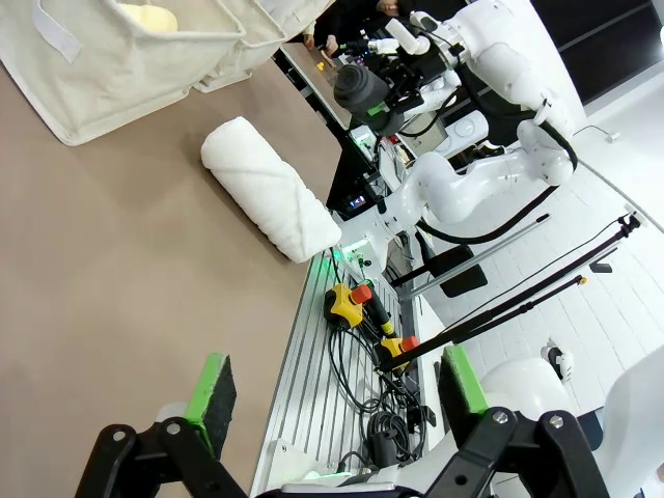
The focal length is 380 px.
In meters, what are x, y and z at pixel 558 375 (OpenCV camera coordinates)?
(0.875, 0.463, 1.217)

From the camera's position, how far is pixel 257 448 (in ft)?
1.021

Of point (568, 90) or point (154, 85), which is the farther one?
point (568, 90)

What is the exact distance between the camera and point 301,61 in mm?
2041

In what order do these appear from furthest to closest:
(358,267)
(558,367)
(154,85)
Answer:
(558,367) > (358,267) > (154,85)

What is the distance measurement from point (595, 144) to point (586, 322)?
2.114 metres

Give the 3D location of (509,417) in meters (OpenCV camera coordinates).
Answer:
(0.049, 0.045, 0.089)

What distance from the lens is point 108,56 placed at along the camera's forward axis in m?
0.241

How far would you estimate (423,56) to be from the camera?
59.8 cm

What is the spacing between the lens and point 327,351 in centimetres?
76.1

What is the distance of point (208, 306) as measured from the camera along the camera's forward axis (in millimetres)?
355

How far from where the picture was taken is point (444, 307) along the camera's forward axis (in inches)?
111.06

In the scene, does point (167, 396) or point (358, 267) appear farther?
point (358, 267)

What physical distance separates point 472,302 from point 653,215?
1556mm

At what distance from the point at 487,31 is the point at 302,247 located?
527mm

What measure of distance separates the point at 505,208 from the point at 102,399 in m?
3.556

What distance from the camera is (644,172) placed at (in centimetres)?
221.1

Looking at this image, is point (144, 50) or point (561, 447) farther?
point (144, 50)

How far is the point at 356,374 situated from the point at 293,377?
0.220 meters

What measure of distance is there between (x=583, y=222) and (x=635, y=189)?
21.55 inches

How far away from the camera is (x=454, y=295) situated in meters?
2.706

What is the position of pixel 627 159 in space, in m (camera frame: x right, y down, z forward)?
(2.567, -0.830, 2.473)

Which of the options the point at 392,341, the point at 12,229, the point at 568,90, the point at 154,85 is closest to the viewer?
the point at 12,229
